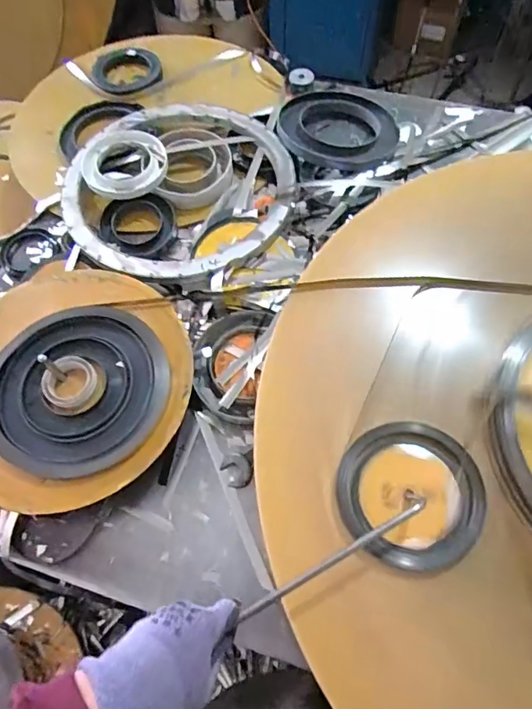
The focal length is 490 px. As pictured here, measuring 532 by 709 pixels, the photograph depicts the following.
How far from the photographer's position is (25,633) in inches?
30.11

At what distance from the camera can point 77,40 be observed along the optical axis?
181.1 cm

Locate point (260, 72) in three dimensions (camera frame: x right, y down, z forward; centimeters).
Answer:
(-1.1, -50.9, 88.6)

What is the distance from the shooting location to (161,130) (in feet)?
2.55

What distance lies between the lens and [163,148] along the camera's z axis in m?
0.74

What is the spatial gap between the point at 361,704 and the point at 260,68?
0.94 m

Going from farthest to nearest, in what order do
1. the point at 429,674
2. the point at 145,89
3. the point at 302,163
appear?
the point at 145,89 > the point at 302,163 > the point at 429,674

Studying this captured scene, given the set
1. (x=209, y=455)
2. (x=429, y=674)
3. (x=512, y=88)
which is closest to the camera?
(x=429, y=674)

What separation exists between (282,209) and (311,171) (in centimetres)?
10.7

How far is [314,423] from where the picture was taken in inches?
21.08

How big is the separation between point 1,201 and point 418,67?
69.79 inches

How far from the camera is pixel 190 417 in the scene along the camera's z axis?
59.4 centimetres

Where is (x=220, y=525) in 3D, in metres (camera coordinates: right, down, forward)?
(-0.051, 0.190, 0.545)

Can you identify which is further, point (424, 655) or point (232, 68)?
point (232, 68)

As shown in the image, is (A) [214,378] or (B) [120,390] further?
(A) [214,378]

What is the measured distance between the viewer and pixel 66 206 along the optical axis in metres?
0.70

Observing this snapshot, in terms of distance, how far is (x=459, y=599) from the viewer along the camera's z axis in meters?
0.45

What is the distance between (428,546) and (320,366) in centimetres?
21.7

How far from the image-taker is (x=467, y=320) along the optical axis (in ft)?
1.89

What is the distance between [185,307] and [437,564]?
0.42 metres

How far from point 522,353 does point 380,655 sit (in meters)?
0.35

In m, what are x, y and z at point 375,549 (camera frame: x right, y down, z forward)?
(0.104, 0.186, 0.467)

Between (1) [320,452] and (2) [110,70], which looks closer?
(1) [320,452]
